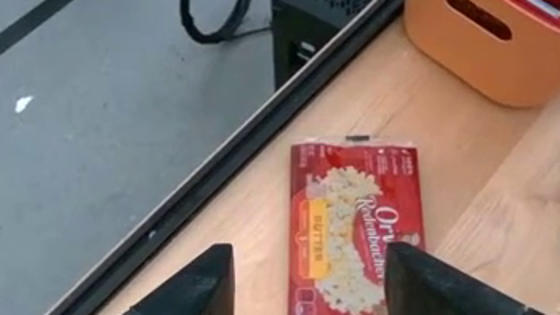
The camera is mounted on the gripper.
Prompt: Quick sanity check: pixel (114, 117) more than 300 cm out from the camera? Return a boolean.
Response: false

Prompt: Not the pixel distance, the real one: how far is pixel (367, 104) from the black frame rail near (236, 155)? A rough figure will do.
Response: 13 cm

Prompt: Seen from the camera, which is farther off, pixel (463, 53) or pixel (322, 21)?
Response: pixel (322, 21)

Prompt: The black frame rail near (236, 155) — depth? A rough figure will do.
Response: 42 cm

Prompt: Estimate depth: pixel (514, 229). A rough figure will do.
Response: 41 cm

Prompt: Assess if pixel (175, 95) is at a larger distance from the camera than pixel (367, 104). Return a boolean.
Response: true

